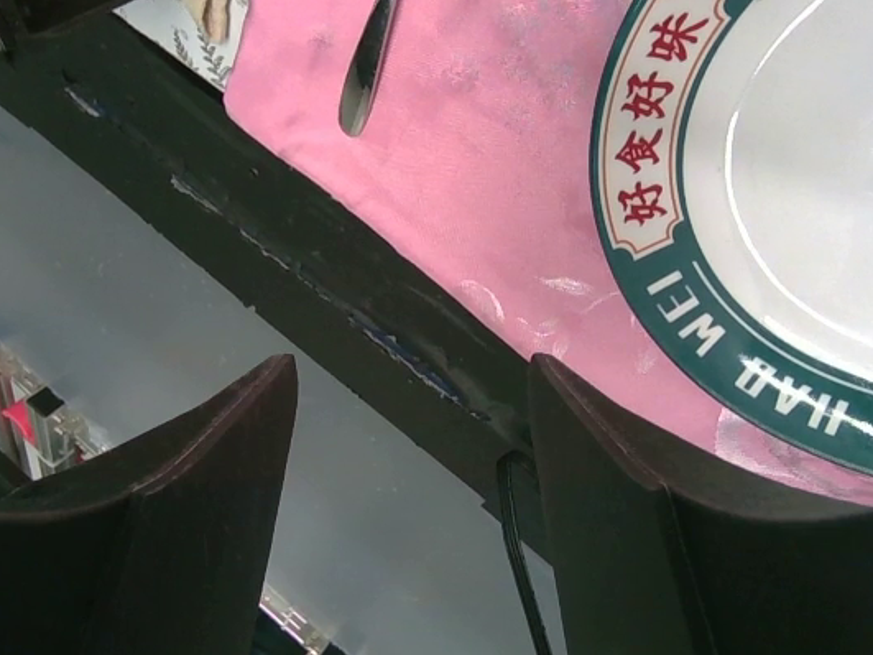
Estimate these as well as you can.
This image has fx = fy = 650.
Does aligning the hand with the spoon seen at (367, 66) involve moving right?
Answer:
Nope.
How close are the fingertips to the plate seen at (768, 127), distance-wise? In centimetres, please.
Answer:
13.0 cm.
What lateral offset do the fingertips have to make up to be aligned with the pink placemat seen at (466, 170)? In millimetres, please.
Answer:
Right 20 mm.
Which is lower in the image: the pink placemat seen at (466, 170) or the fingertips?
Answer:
The fingertips.
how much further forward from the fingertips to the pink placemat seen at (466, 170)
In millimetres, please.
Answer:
118 mm.
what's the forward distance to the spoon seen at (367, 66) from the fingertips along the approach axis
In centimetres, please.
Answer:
14.7 cm.
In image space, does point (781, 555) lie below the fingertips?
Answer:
Yep.
